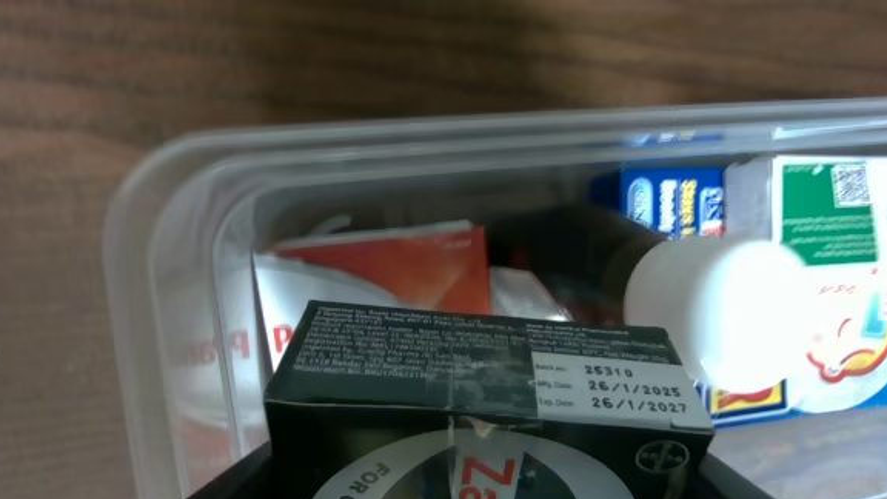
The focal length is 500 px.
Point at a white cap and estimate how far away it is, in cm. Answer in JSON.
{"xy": [716, 285], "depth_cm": 8.7}
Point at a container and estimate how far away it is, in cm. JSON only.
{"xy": [231, 191], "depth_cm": 17.0}
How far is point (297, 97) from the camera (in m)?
0.171
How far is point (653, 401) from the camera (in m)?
0.071
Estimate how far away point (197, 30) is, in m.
0.161
